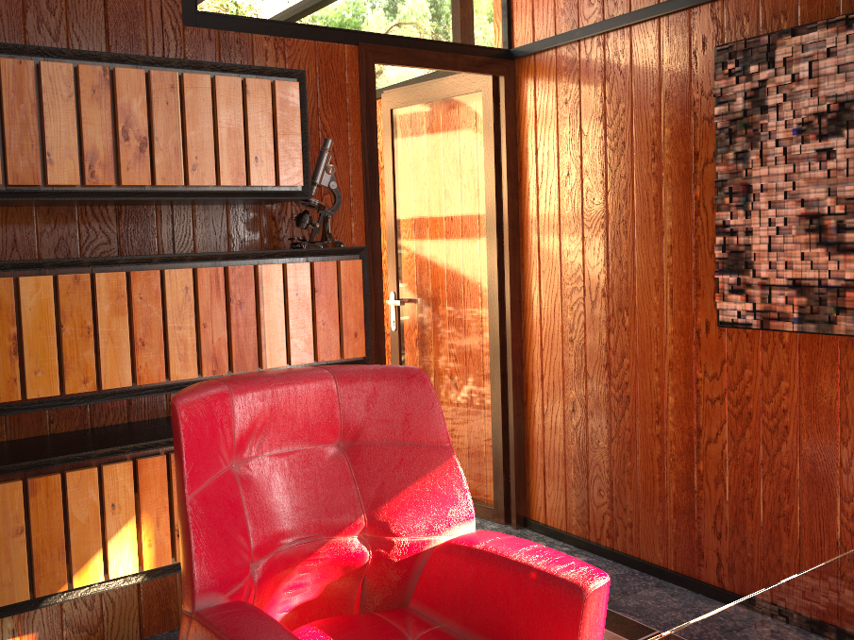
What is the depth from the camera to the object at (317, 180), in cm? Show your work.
Edge pixels: (325, 138), (330, 247)
Physical size parallel to the image plane ≈ 35.1 cm
Size in pixels = √((330 − 325)² + (247 − 138)²) = 109 px
Focal length ≈ 840 px
Depth = focal length × physical size / size in pixels = 840 × 35.1 / 109 = 270.5 cm
